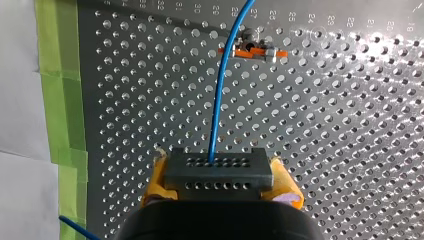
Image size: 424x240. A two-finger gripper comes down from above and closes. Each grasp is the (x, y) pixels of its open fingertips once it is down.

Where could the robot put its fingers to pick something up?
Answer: [[255, 72], [260, 25]]

